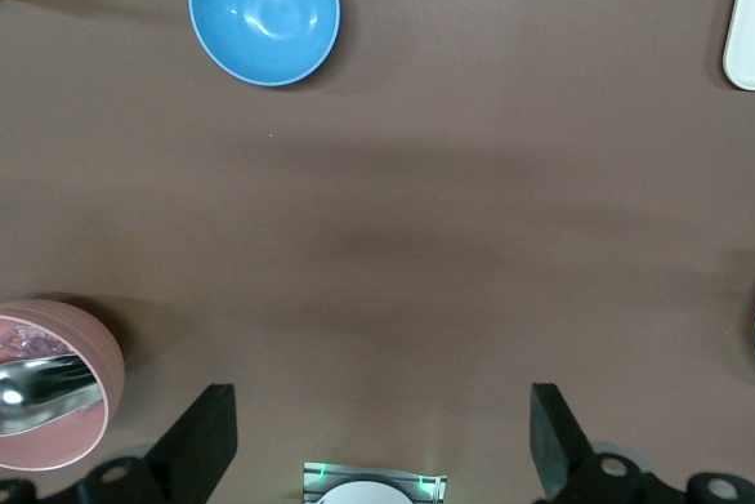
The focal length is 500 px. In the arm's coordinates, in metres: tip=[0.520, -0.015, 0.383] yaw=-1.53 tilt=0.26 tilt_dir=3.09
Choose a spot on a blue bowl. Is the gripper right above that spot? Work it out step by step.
Blue bowl: at (264, 3)
Where the gripper would land: (414, 140)
Error right in the picture ≈ -0.139 m
Error up in the picture ≈ 0.139 m
Picture right, in the arm's axes = (cos(yaw), sin(yaw)) = (cos(-1.53), sin(-1.53)) = (0.041, -0.999)
Picture up, in the arm's axes = (-sin(yaw), cos(yaw)) = (0.999, 0.041)
Move = error right × picture right + error up × picture up = -0.139 × (0.041, -0.999) + 0.139 × (0.999, 0.041) = (0.133, 0.145) m
Goal = tip + move = (0.520, -0.015) + (0.133, 0.145) = (0.653, 0.130) m
Distance to move = √(0.133² + 0.145²) = 0.197 m
Lined up (within 0.02 m)? 0.197 ≥ 0.02, so no
